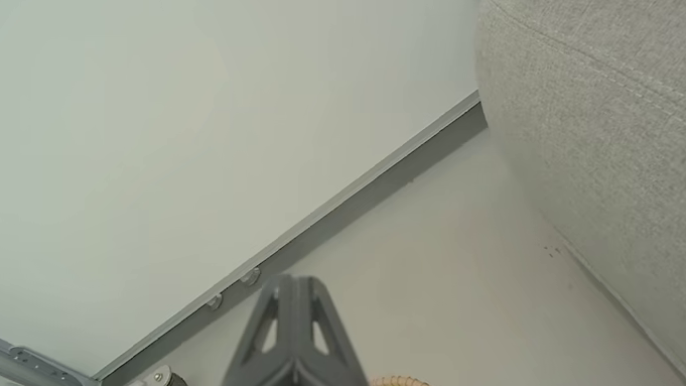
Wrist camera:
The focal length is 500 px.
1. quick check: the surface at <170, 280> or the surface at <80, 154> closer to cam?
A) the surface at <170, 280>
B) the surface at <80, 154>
B
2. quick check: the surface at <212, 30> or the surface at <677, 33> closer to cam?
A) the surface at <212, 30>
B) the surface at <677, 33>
B
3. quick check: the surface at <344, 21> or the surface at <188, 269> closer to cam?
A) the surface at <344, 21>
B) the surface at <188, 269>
A
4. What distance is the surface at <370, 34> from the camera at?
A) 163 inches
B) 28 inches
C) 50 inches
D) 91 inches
B
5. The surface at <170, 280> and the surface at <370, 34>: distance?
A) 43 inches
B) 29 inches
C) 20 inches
C
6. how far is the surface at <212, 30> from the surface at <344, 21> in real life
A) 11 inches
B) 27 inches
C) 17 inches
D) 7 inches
D
